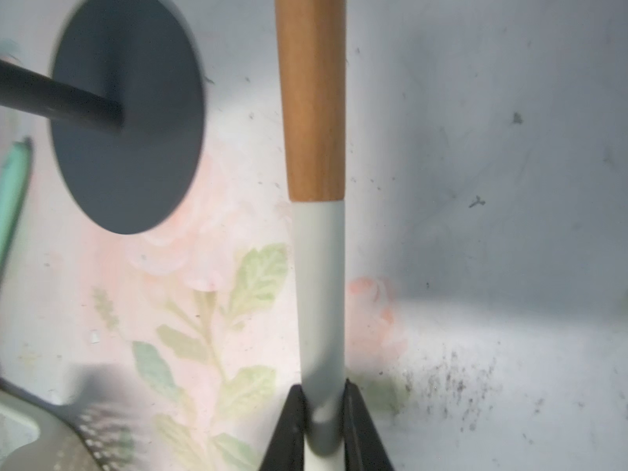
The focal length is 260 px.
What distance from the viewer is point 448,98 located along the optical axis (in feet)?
0.37

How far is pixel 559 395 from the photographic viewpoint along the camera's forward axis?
0.11m

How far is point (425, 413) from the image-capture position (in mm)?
127

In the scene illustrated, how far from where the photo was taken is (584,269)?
100 mm

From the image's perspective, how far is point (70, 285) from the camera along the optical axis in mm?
222

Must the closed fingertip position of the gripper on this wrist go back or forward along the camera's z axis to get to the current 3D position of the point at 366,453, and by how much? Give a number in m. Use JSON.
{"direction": "back", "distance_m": 0.032}

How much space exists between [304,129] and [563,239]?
10.9cm

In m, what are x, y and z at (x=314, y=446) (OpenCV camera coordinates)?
(0.000, 0.064, 0.084)

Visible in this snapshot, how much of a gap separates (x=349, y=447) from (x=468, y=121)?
117 millimetres

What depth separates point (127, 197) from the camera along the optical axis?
183 millimetres

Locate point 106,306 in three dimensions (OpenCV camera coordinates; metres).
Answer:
(-0.162, 0.052, 0.207)

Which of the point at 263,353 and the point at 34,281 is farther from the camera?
the point at 34,281

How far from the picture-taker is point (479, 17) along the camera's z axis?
106 millimetres

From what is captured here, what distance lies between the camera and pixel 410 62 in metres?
0.12

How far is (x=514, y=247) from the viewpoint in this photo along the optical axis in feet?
0.35

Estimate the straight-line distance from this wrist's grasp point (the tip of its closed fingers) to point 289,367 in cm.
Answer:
6.3

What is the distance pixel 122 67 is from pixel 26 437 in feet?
1.20

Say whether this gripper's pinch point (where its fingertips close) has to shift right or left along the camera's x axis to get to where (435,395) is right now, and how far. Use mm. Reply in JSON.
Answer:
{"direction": "right", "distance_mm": 57}

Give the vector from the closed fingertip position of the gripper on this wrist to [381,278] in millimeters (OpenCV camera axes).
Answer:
(31, -34, 35)

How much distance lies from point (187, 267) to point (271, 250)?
0.07 m

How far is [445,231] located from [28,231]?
1.087ft

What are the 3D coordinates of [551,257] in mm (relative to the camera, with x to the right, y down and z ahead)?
(94, 8, 104)

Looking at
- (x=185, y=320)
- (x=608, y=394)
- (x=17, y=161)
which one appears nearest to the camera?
(x=608, y=394)

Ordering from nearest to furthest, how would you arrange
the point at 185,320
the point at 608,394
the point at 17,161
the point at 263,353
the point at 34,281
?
the point at 608,394 < the point at 263,353 < the point at 185,320 < the point at 17,161 < the point at 34,281

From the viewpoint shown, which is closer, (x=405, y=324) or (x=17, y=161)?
(x=405, y=324)

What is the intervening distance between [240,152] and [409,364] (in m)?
0.14
